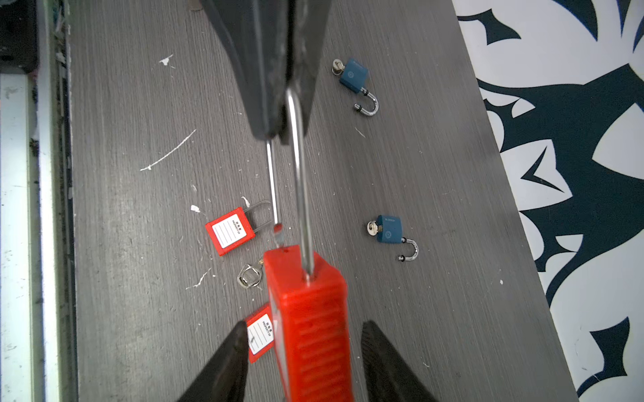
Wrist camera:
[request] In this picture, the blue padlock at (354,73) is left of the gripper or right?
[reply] Right
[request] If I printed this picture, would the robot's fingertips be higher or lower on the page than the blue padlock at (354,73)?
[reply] Lower
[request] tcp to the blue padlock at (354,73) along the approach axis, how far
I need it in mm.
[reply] 365 millimeters
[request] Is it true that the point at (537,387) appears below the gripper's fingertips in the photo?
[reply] Yes
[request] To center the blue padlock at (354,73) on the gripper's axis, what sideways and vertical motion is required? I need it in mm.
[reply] 83 millimeters to the right and 98 millimeters up
